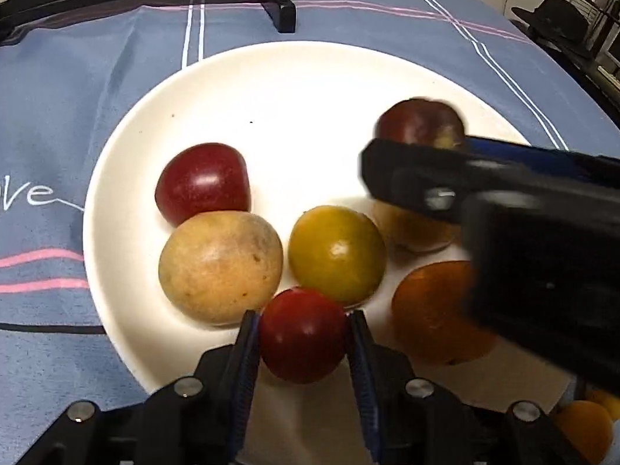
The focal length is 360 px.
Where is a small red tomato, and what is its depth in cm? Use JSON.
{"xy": [303, 328], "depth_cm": 10.7}
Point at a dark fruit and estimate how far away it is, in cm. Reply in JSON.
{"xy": [417, 120], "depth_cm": 10.7}
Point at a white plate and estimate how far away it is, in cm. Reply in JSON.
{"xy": [300, 109], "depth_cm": 22.0}
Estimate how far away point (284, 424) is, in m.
0.113
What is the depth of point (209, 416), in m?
0.069
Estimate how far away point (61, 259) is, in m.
0.131
